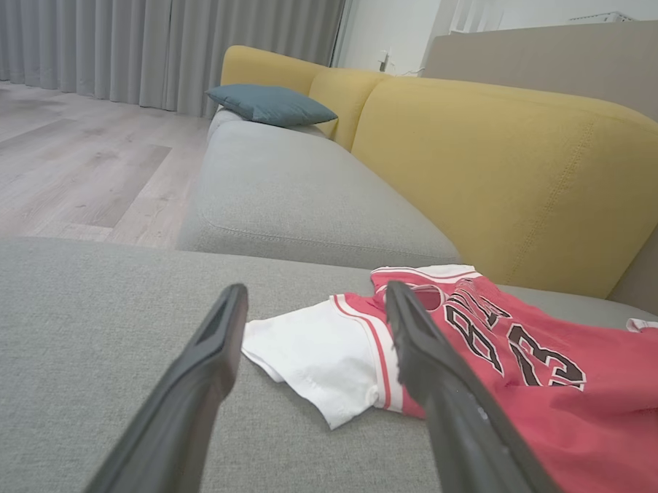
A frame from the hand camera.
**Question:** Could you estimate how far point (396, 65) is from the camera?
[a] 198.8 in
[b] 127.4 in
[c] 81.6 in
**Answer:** c

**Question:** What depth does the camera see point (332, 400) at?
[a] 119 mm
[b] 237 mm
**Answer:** b

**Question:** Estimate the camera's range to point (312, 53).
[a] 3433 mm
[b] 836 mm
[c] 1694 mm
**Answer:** a

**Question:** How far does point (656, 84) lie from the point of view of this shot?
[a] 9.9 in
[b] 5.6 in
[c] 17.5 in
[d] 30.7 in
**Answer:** d

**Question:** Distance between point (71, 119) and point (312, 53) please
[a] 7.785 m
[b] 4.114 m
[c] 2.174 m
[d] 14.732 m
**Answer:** c

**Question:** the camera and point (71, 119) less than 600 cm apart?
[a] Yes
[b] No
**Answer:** a

